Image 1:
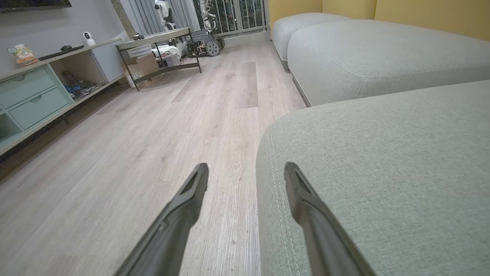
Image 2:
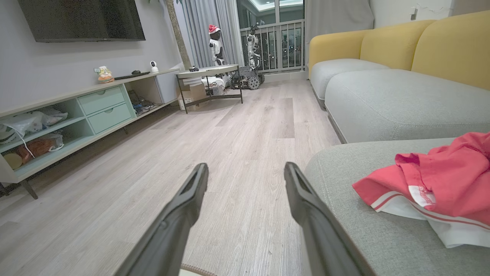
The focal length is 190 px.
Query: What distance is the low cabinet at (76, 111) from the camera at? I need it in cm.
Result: Close to 139 centimeters.
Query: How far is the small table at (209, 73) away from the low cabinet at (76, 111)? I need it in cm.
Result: Somewhere around 127 centimeters.
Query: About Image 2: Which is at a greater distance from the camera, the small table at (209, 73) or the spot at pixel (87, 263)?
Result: The more distant is the small table at (209, 73).
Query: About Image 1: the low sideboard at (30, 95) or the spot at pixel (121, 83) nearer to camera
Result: The low sideboard at (30, 95) sits closer.
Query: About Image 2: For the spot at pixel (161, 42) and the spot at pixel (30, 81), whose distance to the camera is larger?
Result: The spot at pixel (161, 42), I'd say.
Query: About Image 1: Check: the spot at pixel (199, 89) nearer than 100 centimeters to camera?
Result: no
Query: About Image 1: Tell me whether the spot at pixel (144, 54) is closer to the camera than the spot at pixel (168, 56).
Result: yes
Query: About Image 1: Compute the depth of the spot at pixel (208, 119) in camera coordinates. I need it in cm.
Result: 124 centimeters from the camera.
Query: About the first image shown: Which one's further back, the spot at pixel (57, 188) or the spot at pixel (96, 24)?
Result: It's the spot at pixel (96, 24).
